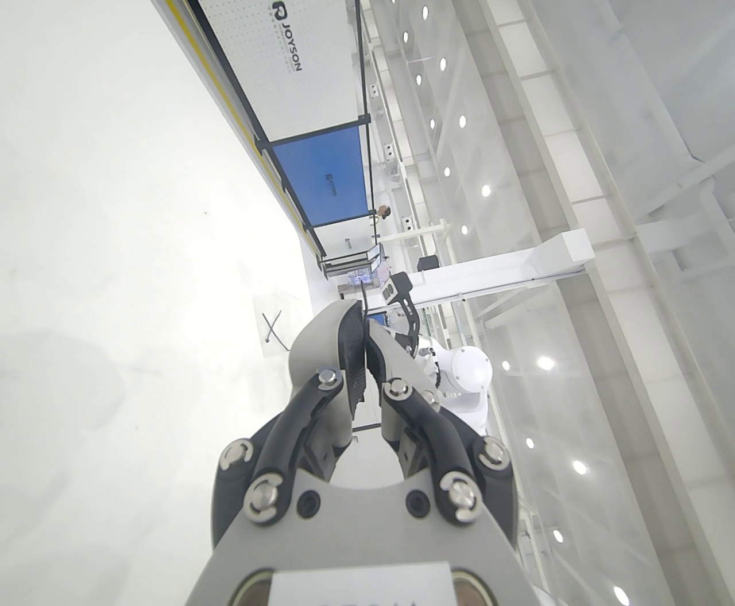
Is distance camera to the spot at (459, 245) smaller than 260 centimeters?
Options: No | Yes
No

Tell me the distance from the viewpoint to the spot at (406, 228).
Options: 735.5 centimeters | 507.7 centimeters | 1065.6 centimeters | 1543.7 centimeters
507.7 centimeters

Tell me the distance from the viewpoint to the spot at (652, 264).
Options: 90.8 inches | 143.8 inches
90.8 inches

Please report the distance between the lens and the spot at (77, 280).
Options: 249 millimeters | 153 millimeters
153 millimeters

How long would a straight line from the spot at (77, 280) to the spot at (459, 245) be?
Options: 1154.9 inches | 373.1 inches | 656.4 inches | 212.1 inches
212.1 inches

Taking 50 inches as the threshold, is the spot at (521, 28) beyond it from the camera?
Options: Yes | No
Yes

